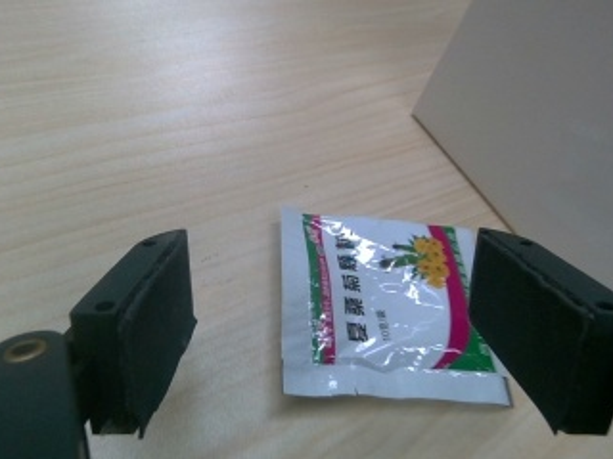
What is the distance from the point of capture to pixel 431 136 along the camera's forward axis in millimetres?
215

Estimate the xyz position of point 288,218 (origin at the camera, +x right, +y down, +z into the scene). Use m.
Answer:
(-0.007, -0.004, 0.163)

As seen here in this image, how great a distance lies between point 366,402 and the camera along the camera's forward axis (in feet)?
0.434

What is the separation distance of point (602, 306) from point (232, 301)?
0.103 metres

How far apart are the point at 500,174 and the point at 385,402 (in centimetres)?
11.2

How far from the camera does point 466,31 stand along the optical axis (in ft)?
0.589

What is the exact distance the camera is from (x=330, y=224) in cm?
16.4

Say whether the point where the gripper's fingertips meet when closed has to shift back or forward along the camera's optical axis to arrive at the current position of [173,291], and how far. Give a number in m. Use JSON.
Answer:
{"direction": "back", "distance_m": 0.029}

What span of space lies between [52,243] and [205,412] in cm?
7.6

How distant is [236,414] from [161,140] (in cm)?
11.2

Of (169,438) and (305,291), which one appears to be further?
(305,291)

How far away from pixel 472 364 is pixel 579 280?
73mm

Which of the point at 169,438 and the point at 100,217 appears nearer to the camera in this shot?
the point at 169,438

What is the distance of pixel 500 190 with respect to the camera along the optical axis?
0.615 ft

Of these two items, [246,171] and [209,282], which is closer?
[209,282]

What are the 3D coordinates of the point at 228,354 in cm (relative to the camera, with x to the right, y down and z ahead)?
(-2.5, 4.0, 13.0)

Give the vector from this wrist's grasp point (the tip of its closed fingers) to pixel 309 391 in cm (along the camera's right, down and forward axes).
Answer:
(-0.4, 4.2, 1.3)

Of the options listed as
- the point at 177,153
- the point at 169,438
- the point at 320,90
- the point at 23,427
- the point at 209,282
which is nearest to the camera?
the point at 23,427

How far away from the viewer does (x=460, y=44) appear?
0.603 feet

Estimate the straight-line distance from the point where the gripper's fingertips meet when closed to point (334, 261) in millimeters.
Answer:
40

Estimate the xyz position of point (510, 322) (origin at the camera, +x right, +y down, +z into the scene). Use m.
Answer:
(0.042, 0.019, 0.087)

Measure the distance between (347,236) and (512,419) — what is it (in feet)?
0.274

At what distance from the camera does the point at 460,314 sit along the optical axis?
0.485 ft

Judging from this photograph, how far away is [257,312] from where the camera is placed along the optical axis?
0.140m

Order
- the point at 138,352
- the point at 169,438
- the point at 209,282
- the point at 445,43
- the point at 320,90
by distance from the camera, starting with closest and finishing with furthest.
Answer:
the point at 138,352 < the point at 169,438 < the point at 209,282 < the point at 320,90 < the point at 445,43

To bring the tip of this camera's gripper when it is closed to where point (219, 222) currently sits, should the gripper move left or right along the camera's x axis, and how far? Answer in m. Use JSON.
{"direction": "left", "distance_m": 0.038}

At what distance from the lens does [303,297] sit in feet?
0.470
